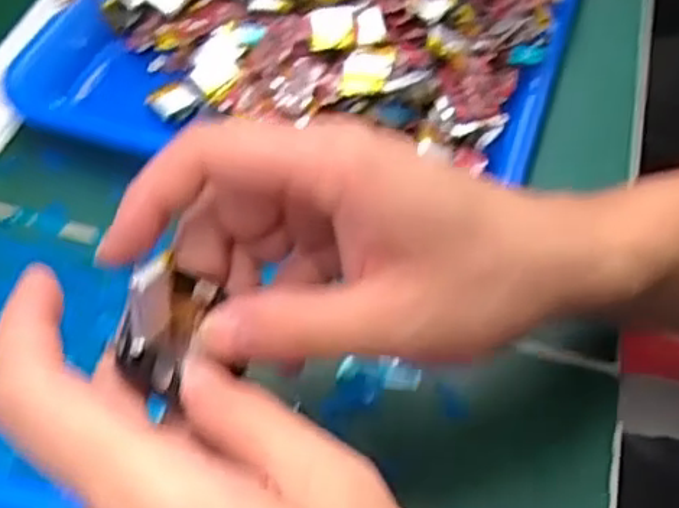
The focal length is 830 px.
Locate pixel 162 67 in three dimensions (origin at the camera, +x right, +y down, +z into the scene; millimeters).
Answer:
(-94, -99, 431)

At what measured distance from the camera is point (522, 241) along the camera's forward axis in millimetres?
244

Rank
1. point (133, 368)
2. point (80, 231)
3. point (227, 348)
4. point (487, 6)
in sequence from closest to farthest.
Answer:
point (133, 368)
point (227, 348)
point (80, 231)
point (487, 6)

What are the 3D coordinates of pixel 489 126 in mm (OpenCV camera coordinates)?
(68, -59, 386)

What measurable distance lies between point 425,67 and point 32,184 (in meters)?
0.20

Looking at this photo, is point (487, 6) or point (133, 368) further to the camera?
point (487, 6)

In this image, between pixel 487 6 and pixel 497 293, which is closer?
pixel 497 293

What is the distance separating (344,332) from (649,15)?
1.011 feet

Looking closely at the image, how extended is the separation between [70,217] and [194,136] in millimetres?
180

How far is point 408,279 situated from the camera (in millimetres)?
236

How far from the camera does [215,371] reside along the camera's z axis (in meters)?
0.23

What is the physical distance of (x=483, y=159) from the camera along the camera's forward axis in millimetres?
374

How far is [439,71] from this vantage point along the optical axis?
38.8 cm

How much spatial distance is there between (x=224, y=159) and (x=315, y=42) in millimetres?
180

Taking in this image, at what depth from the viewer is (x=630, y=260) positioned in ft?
0.87

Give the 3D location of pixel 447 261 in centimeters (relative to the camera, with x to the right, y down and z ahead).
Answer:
(3.0, 0.2, 23.6)

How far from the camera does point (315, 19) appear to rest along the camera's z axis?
391 millimetres

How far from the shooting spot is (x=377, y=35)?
15.74 inches

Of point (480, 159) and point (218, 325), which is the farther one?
point (480, 159)

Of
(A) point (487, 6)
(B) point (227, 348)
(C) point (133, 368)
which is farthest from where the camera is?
(A) point (487, 6)

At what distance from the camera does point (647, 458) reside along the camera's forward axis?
49.5cm

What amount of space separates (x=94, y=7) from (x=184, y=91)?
7.9cm

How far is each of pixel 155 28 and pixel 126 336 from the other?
261 millimetres
